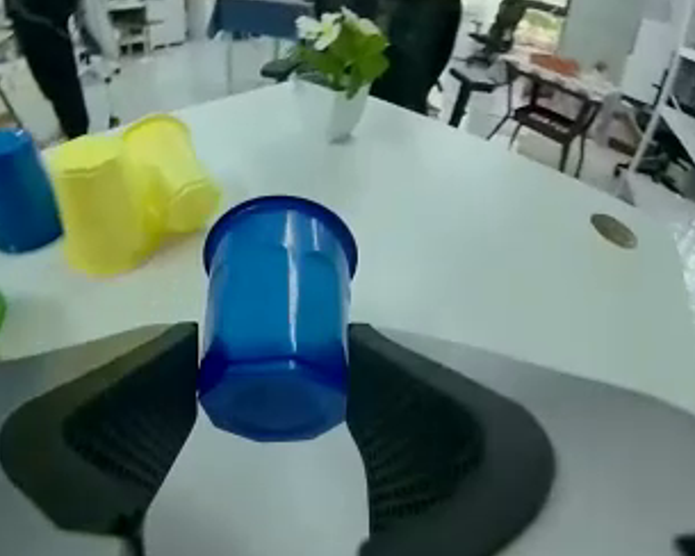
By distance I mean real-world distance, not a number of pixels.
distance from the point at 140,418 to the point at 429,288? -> approx 211 millimetres
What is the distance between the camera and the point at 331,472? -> It's 168 millimetres away.
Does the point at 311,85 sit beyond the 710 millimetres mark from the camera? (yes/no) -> no
